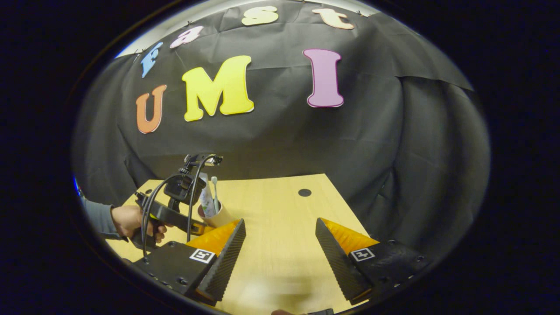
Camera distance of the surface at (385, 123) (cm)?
approx. 48.1 cm
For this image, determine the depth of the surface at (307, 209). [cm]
approx. 46.1 cm
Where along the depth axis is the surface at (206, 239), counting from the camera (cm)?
approx. 9.1 cm
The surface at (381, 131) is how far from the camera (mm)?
approx. 504 mm
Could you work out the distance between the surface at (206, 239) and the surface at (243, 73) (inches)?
approx. 24.8 in
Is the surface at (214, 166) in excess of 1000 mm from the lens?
nope
